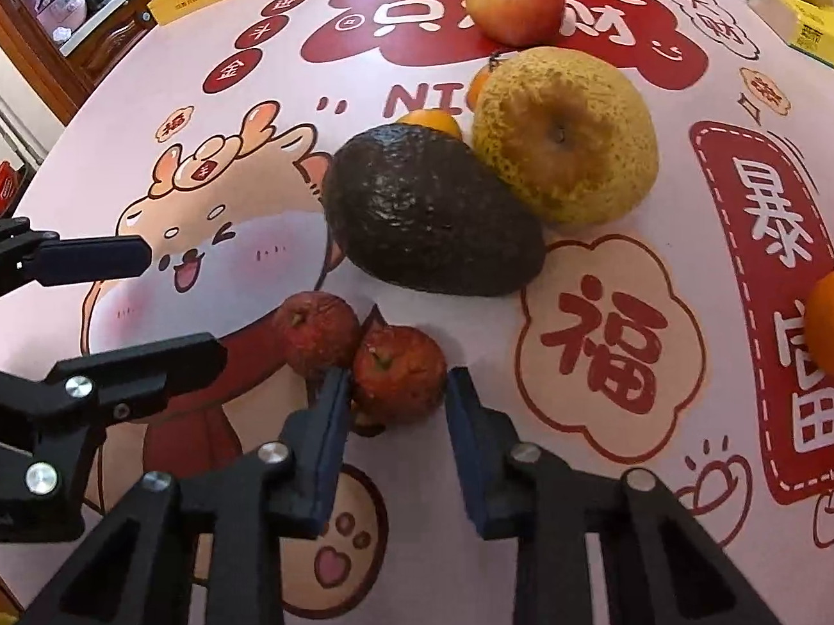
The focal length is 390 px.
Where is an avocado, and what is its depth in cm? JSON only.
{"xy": [415, 209], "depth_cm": 11.7}
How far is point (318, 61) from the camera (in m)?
0.249
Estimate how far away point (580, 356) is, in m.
0.128
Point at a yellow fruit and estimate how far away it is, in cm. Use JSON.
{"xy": [564, 129], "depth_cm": 10.8}
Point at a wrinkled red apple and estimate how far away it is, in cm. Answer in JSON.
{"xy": [397, 365], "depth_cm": 11.1}
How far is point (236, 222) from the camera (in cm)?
18.8
